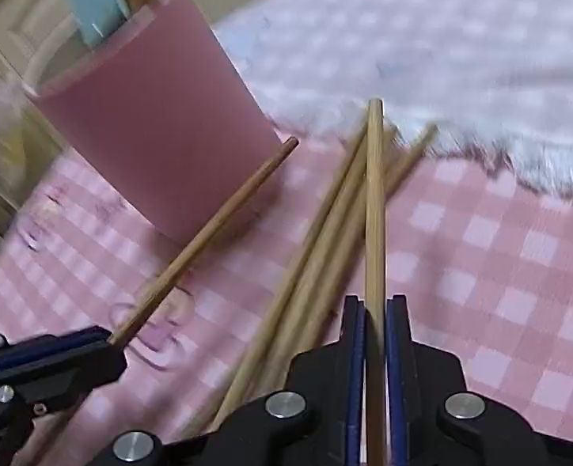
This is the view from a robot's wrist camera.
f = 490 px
Comparing the spot at (70, 73) and the white fringed towel seen at (570, 73), the smaller distance from the camera belongs to the spot at (70, 73).
Relative to the camera, the spot at (72, 280) sits at a depth of 27.4 cm.
The distance from the camera to the spot at (212, 365) minus the distance to the spot at (533, 389) comes out to 6.2 cm.
In this image, the depth of the spot at (172, 104) is roughly 18.4 cm.
